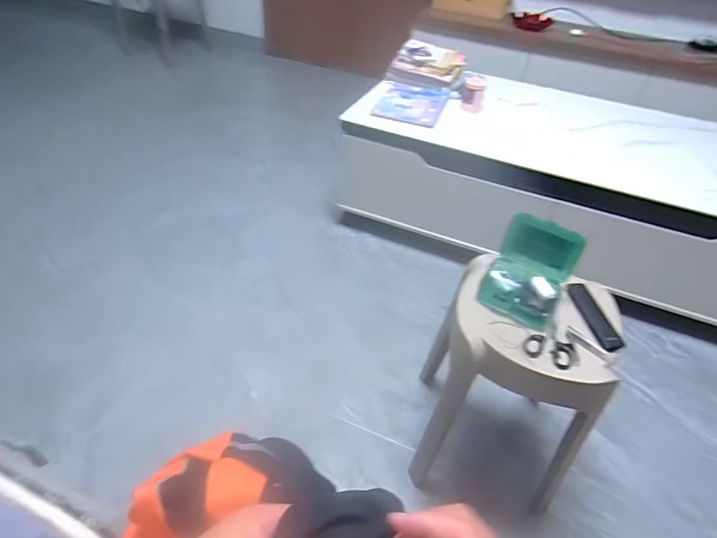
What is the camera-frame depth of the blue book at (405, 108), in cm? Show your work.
Edges: (380, 97), (442, 110)
Real span parallel to the image plane ≈ 21.8 cm
Apparent span = √((442 − 380)² + (110 − 97)²) = 63 px
Focal length ≈ 450 px
Distance from the camera = focal length × real span / apparent span = 450 × 21.8 / 63 = 155.7 cm
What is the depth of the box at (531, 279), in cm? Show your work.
Edges: (554, 223), (508, 317)
Real span parallel to the image plane ≈ 18.5 cm
Apparent span = √((554 − 508)² + (317 − 223)²) = 105 px
Distance from the camera = focal length × real span / apparent span = 450 × 18.5 / 105 = 79.3 cm
